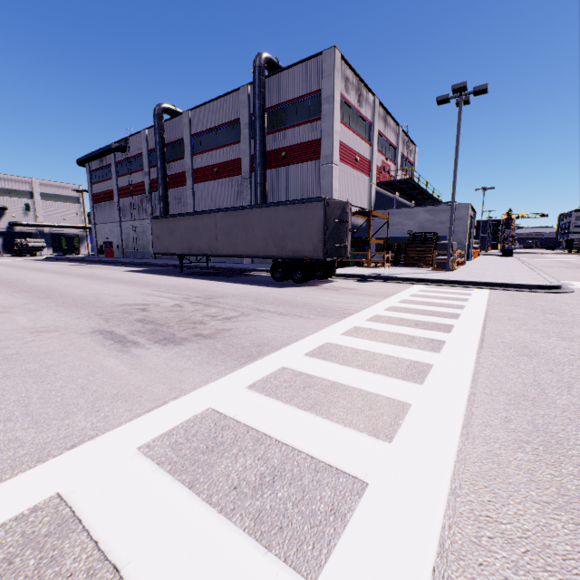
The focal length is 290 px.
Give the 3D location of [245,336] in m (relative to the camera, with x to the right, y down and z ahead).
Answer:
(-0.91, 0.95, 5.91)

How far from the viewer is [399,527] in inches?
74.6

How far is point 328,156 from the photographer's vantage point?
20812 mm

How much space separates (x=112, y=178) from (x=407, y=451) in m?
47.1

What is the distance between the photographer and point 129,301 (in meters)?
9.76

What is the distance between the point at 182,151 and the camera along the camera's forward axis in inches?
1203

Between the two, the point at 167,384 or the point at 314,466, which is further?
the point at 167,384

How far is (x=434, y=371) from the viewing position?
14.0 ft

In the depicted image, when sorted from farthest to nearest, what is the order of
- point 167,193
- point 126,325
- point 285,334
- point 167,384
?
point 167,193, point 126,325, point 285,334, point 167,384

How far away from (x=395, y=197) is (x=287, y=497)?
36.0 m

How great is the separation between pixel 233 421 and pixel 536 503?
256 cm

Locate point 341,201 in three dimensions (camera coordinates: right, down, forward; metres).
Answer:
(2.34, -4.04, 13.27)

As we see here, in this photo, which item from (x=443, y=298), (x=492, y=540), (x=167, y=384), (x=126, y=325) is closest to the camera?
(x=492, y=540)

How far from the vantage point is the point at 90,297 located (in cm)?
1047

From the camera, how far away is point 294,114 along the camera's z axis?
22.3 metres

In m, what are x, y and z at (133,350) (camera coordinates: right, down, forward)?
(-2.78, 1.07, 5.15)

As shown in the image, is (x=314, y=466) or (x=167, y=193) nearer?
(x=314, y=466)

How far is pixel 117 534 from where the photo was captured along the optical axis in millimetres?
1857

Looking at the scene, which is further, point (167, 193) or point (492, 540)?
point (167, 193)

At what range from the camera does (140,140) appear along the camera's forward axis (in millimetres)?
34594

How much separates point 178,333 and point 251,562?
502 centimetres

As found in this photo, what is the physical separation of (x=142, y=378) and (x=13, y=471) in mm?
1708

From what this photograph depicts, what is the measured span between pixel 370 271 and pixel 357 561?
17.2m
